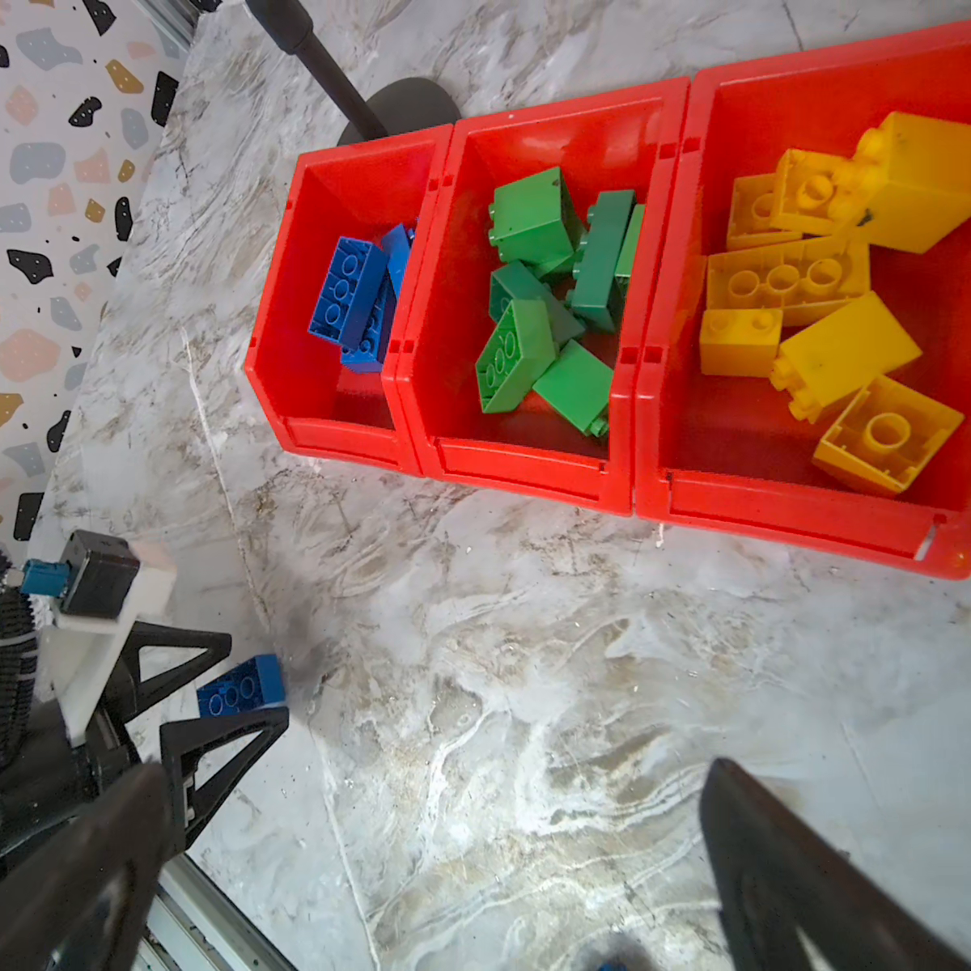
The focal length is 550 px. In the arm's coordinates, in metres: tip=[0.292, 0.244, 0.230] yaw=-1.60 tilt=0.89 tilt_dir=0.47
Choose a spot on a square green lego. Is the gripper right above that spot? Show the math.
Square green lego: pixel (519, 352)
Where the gripper would land: (645, 698)
Gap right in the image ≈ -0.035 m
Gap up in the image ≈ 0.160 m
Image right, in the arm's axes = (cos(yaw), sin(yaw)) = (cos(-1.60), sin(-1.60)) = (-0.029, -1.000)
Image up, in the arm's axes = (-sin(yaw), cos(yaw)) = (1.000, -0.029)
Move = gap right × image right + gap up × image up = -0.035 × (-0.029, -1.000) + 0.160 × (1.000, -0.029) = (0.161, 0.030) m
Goal = tip + move = (0.292, 0.244) + (0.161, 0.030) = (0.453, 0.274) m
Length of the move = √(0.161² + 0.030²) = 0.164 m
Lined up (within 0.02 m)? 0.164 ≥ 0.02, so no
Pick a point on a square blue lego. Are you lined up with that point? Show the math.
Square blue lego: pixel (357, 271)
Where the gripper would land: (645, 698)
Gap right in the image ≈ -0.145 m
Gap up in the image ≈ 0.249 m
Image right, in the arm's axes = (cos(yaw), sin(yaw)) = (cos(-1.60), sin(-1.60)) = (-0.029, -1.000)
Image up, in the arm's axes = (-sin(yaw), cos(yaw)) = (1.000, -0.029)
Move = gap right × image right + gap up × image up = -0.145 × (-0.029, -1.000) + 0.249 × (1.000, -0.029) = (0.253, 0.138) m
Goal = tip + move = (0.292, 0.244) + (0.253, 0.138) = (0.545, 0.382) m
Length of the move = √(0.253² + 0.138²) = 0.288 m
Lined up (within 0.02 m)? 0.288 ≥ 0.02, so no
